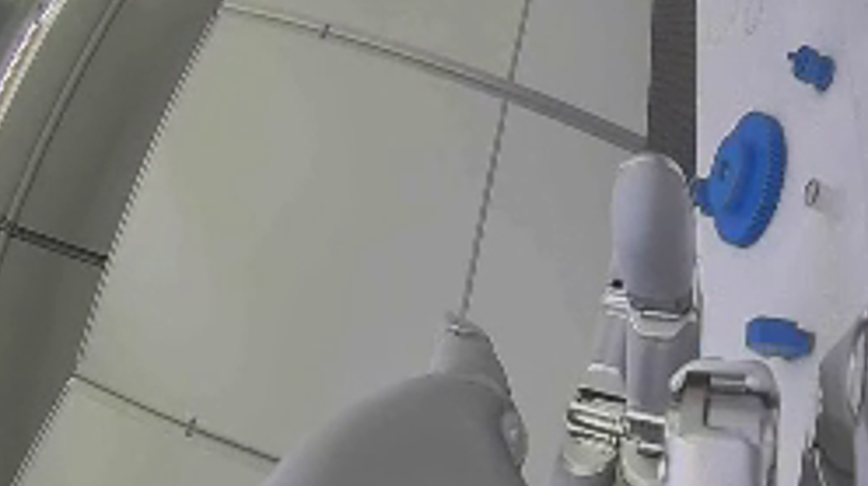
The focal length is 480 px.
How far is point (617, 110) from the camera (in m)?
1.24
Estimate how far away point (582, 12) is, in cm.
126.0
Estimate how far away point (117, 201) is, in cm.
152.6
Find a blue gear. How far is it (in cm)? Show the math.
Position in the image: (747, 173)
Opposite edges: (717, 227), (779, 130)
Span in the image = sqrt((779 - 717)^2 + (227 - 130)^2) = 115 px
True span ≈ 4.5 cm
Depth = focal length * true span / span in the image = 480 * 4.5 / 115 = 18.8 cm
